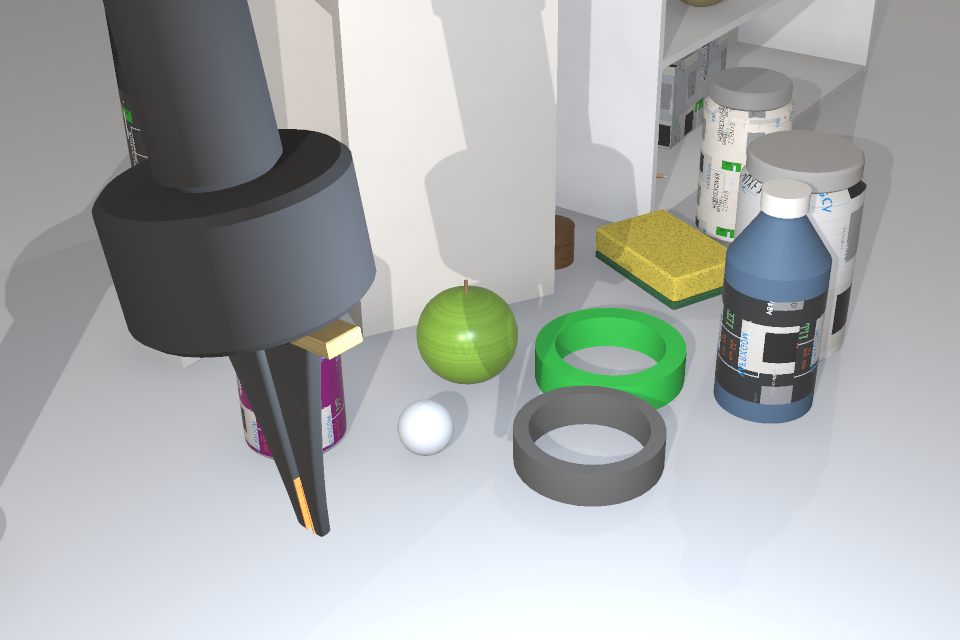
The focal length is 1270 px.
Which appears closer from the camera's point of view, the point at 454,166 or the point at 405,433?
the point at 405,433

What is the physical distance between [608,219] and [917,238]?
0.256 meters

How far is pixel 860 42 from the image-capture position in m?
1.391

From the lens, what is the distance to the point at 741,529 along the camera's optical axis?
28.98 inches

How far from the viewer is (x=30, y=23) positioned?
1611 mm

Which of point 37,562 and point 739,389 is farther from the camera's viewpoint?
point 739,389

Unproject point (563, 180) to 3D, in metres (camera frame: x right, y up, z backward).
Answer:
(0.073, 0.121, -1.101)

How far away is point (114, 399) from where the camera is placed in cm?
86.5

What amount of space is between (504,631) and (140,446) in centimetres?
28.8

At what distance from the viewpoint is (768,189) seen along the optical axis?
77.7 centimetres

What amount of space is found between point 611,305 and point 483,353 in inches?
6.43

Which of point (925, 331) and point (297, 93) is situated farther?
point (297, 93)

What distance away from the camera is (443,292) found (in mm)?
862

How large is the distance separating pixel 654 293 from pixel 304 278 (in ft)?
2.008

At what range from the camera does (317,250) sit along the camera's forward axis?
0.388 m

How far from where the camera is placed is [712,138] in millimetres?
1010

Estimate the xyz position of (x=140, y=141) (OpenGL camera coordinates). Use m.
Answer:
(-0.255, 0.134, -0.950)

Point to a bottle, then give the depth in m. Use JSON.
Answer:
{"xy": [773, 310], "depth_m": 0.784}
